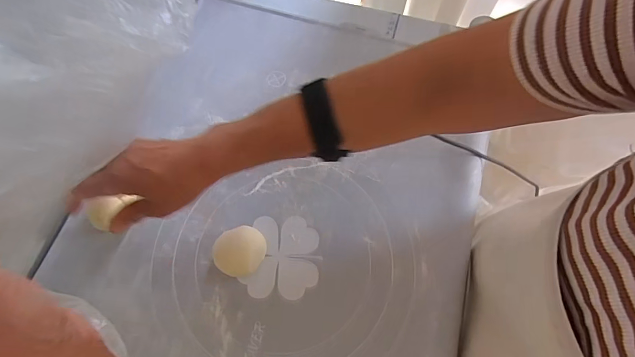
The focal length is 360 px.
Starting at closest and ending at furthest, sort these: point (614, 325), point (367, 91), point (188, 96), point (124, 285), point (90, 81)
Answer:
point (614, 325) < point (90, 81) < point (367, 91) < point (124, 285) < point (188, 96)

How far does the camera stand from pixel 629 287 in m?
0.19

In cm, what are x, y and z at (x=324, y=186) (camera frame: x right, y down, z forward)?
(0.9, 1.0, 44.7)

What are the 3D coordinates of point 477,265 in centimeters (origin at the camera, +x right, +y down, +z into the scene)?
(18.4, 10.1, 41.6)

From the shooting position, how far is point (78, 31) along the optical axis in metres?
0.26

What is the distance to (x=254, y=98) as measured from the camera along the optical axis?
49.0 cm

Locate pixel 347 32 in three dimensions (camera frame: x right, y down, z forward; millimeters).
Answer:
(44, -212, 523)

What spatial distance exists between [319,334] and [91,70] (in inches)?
12.68

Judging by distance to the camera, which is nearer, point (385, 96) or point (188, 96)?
point (385, 96)

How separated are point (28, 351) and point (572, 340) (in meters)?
0.30

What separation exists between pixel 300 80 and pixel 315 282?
26.8 cm

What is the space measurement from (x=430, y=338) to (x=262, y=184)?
0.838 feet

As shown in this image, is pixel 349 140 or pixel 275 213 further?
pixel 275 213

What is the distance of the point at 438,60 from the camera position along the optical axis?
276mm

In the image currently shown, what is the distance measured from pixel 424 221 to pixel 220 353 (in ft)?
0.88

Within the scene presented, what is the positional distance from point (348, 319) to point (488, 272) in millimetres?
154

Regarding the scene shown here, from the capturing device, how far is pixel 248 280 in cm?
40.9

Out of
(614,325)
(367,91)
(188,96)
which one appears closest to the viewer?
(614,325)

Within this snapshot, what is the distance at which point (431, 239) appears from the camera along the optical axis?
0.42 metres

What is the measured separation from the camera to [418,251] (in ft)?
1.36

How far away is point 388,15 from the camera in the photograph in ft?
1.75

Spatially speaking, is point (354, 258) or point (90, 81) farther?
point (354, 258)

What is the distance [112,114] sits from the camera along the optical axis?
0.864 feet
